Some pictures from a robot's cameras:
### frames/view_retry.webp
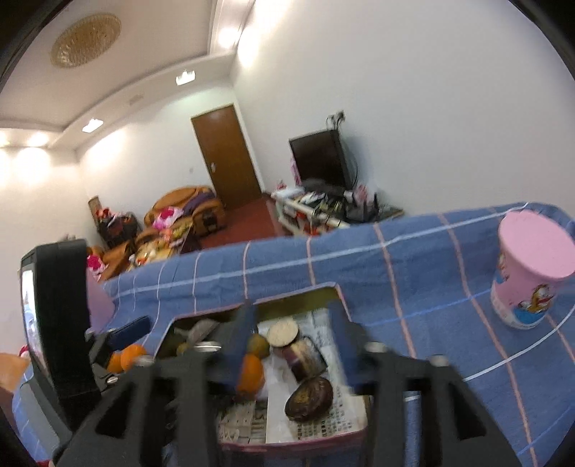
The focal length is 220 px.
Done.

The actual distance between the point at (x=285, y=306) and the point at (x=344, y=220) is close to 1.1 metres.
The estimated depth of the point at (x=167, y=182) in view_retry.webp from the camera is 3.7 metres.
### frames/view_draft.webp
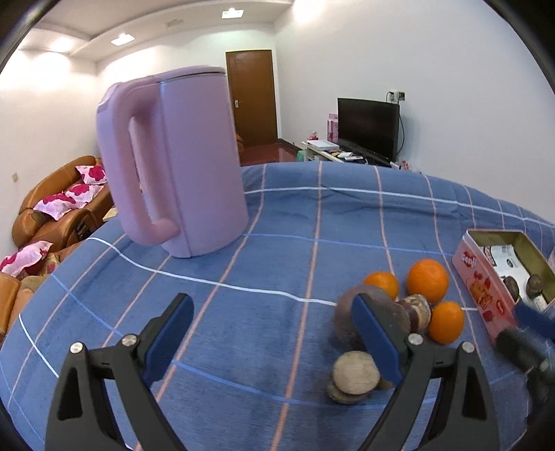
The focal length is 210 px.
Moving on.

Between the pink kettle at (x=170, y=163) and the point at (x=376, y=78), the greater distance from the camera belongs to the point at (x=376, y=78).
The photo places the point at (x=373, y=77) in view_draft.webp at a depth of 1.3 metres.
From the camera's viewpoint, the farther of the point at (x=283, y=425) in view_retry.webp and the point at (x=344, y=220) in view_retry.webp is the point at (x=344, y=220) in view_retry.webp.
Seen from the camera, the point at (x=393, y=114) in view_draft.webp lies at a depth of 1.1 metres.
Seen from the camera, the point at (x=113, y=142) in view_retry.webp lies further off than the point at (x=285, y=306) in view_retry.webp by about 2.7 metres.
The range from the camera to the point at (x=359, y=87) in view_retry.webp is 1.0 metres.
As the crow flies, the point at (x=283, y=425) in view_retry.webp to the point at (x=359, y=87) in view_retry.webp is 1.5 metres.
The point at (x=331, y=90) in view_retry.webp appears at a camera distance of 1.3 metres.
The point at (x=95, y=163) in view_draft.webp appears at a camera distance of 2.4 metres.
